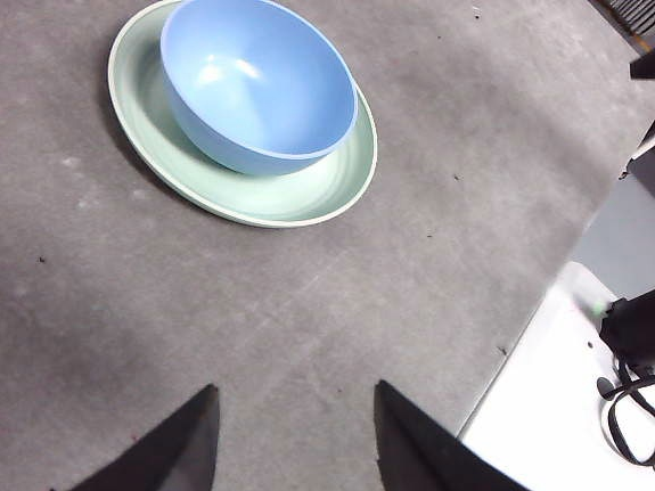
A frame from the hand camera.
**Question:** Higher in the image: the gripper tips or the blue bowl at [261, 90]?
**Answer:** the blue bowl at [261, 90]

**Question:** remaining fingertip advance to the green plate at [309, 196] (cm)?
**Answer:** approx. 27.7 centimetres

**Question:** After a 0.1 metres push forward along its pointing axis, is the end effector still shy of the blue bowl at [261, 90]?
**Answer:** yes

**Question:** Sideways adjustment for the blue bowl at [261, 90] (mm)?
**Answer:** left by 31 millimetres

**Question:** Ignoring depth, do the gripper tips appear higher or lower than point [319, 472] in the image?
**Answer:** higher

